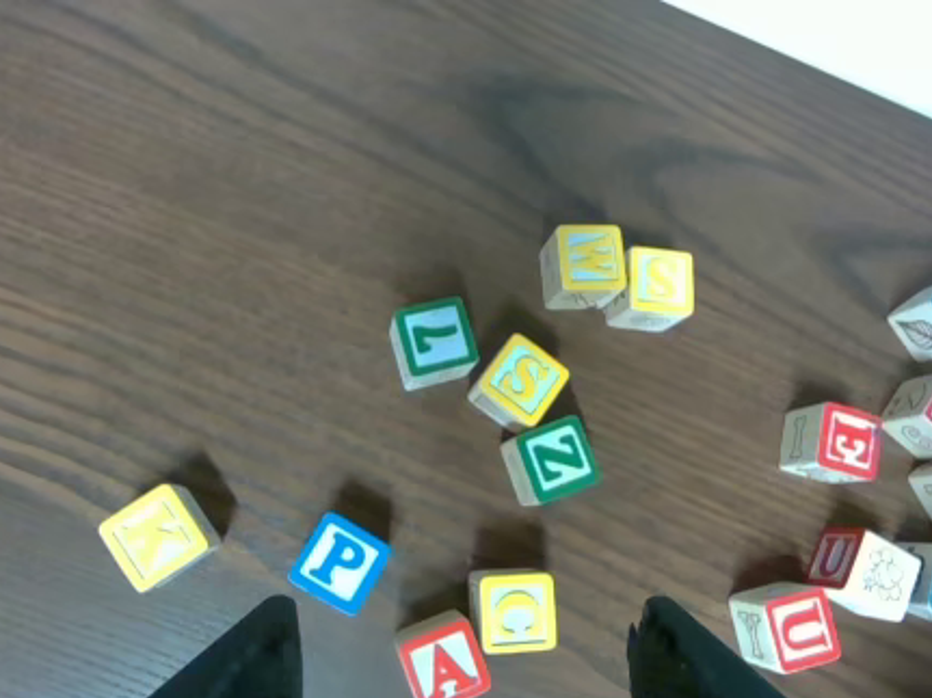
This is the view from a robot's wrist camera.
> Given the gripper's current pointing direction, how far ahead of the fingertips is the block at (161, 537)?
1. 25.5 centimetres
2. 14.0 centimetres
2. 14.0 centimetres
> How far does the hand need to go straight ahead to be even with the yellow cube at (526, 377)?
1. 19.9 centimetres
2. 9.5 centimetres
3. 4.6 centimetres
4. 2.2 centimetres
1. 19.9 centimetres
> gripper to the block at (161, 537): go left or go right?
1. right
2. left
2. left
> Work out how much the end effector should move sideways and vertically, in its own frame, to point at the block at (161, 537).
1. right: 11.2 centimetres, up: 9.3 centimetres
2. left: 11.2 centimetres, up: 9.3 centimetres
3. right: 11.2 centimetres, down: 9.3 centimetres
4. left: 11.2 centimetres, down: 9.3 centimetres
4. left: 11.2 centimetres, down: 9.3 centimetres
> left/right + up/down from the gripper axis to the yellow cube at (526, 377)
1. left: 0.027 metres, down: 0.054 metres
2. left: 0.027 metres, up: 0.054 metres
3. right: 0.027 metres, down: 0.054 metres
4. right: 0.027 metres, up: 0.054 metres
3. right: 0.027 metres, down: 0.054 metres
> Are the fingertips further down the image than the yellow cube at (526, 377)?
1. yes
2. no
1. yes
